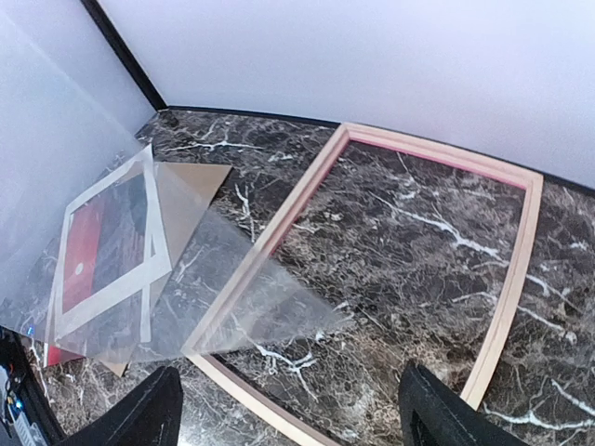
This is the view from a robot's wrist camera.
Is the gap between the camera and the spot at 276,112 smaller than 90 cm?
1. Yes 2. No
1
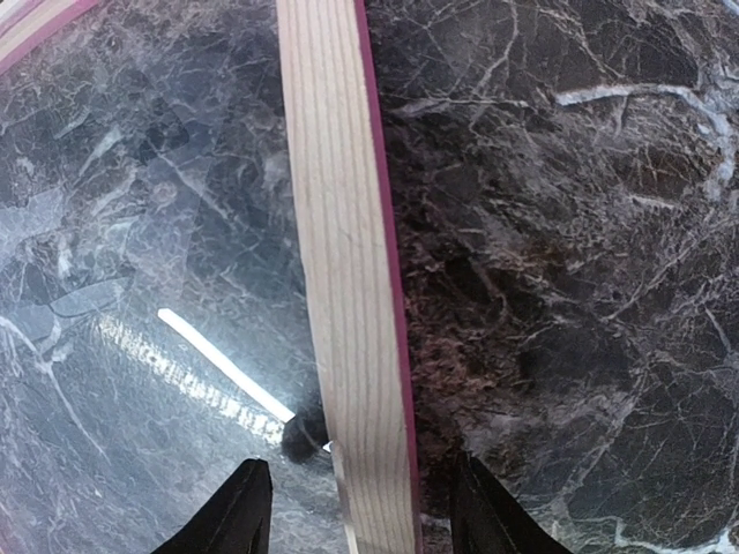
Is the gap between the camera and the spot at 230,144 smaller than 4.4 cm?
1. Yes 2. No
2
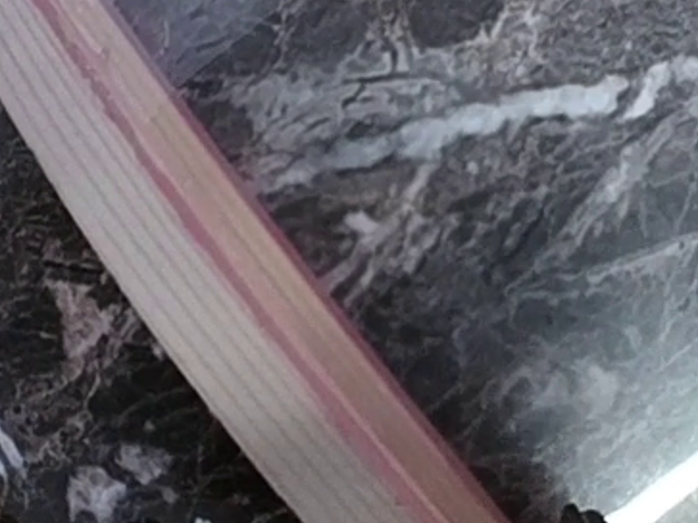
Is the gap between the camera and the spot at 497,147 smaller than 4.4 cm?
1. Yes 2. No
2
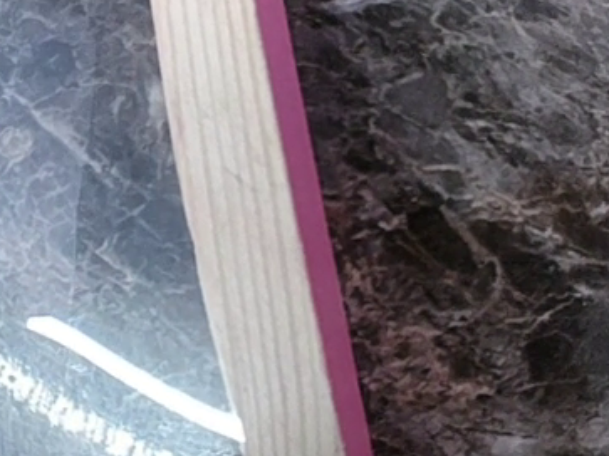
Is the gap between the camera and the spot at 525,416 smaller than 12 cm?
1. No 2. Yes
2
